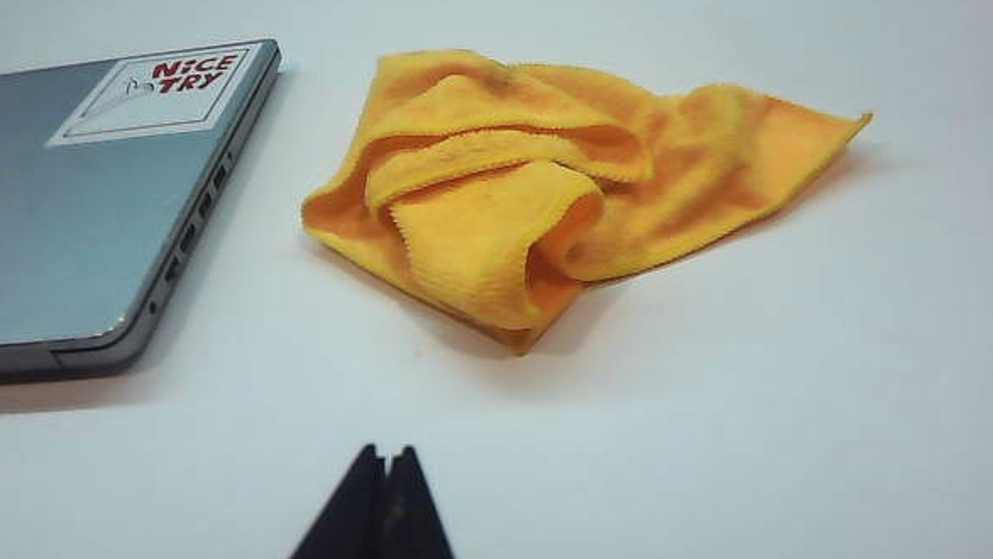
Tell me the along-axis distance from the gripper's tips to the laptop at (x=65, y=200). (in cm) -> Roughly 22.4 centimeters.
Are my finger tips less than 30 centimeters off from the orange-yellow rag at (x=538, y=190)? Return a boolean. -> True
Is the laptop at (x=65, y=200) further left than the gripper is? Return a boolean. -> True
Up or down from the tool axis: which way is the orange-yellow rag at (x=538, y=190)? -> For pointing at the orange-yellow rag at (x=538, y=190), the required vertical shift in the gripper's own frame is down.
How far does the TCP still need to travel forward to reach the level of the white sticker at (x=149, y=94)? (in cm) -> Looks like 31.6 centimeters.
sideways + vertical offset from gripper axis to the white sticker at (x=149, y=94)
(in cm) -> The alignment correction needed for the white sticker at (x=149, y=94) in gripper coordinates is 16.8 centimeters to the left and 9.8 centimeters down.
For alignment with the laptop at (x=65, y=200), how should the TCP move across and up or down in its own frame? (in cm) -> To line the gripper up with the laptop at (x=65, y=200) in its own frame, it should move 17.4 centimeters to the left and 10.7 centimeters down.
